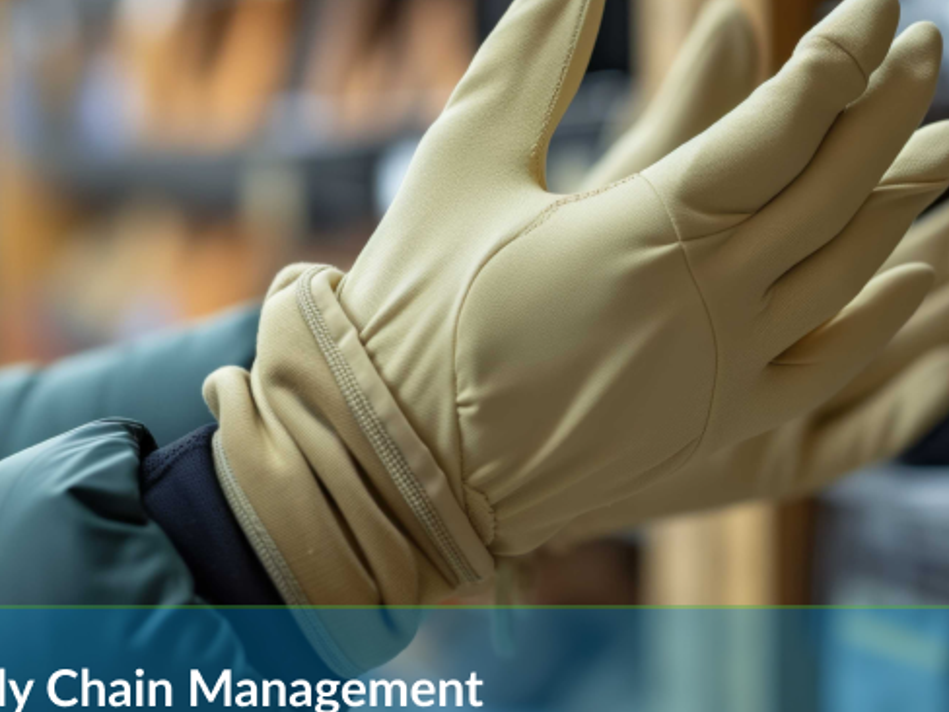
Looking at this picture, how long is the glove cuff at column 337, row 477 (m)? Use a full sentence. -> The object referred to as the glove cuff at column 337, row 477 is roughly 0.108 m long.
